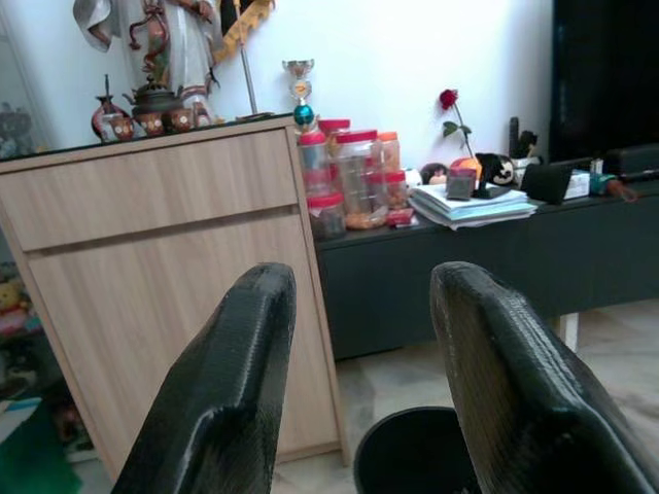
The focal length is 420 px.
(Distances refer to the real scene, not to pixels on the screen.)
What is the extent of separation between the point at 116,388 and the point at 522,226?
104.9 centimetres

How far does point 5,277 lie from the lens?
115.0 cm

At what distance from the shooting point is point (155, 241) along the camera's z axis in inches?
32.57

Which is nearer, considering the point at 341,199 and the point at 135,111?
the point at 135,111

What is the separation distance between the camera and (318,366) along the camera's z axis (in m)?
0.96

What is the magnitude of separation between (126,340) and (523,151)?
132.0 centimetres

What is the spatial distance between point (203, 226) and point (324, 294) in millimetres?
376

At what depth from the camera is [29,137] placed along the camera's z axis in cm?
118.4

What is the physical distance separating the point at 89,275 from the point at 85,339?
14.6 cm

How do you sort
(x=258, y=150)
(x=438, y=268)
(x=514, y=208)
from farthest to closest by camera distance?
(x=514, y=208), (x=258, y=150), (x=438, y=268)

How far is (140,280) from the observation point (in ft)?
2.78

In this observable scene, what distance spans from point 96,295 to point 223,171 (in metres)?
0.37

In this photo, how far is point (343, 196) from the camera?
1.12m

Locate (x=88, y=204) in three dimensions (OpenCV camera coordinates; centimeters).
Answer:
(-46.3, -7.5, 79.0)

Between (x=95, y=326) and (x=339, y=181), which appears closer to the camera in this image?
(x=95, y=326)

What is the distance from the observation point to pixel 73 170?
2.525 feet

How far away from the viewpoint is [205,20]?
1045 millimetres

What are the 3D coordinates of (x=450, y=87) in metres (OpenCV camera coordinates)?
(0.395, -0.517, 1.377)

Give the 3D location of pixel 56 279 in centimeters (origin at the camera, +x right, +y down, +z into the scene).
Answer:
(-54.7, 7.1, 82.5)

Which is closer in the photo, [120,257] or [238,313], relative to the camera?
[238,313]

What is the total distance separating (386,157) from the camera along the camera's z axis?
1198 millimetres

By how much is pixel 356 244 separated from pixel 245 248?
0.996 feet

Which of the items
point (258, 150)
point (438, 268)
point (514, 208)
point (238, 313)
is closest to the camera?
point (238, 313)
